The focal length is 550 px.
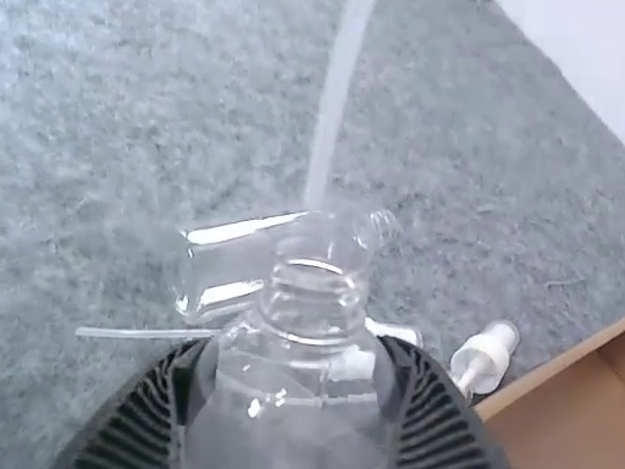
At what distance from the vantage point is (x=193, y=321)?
23.0 centimetres

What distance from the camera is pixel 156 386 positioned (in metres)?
0.10

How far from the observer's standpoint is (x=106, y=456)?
0.09 meters

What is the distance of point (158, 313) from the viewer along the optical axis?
9.05 inches

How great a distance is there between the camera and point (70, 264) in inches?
9.08

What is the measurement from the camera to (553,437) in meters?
0.26

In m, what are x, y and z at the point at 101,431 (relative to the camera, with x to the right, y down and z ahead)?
(-0.034, 0.032, 0.088)

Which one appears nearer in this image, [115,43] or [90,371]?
[90,371]

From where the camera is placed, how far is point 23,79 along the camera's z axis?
0.885 feet

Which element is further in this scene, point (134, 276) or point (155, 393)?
point (134, 276)

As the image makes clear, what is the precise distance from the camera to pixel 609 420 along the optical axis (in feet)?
0.89

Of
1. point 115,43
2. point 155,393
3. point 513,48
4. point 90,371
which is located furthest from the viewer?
point 513,48

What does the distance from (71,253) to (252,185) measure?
0.09 metres

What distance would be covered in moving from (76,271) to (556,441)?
23.0cm

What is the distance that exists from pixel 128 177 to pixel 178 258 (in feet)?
0.16

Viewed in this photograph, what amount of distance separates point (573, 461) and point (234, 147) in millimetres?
225

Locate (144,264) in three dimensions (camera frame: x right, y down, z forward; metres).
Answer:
(-0.073, 0.013, 0.240)

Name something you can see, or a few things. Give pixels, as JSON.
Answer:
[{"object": "clear bottle", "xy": [298, 386]}, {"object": "thin dip tube", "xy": [339, 81]}]
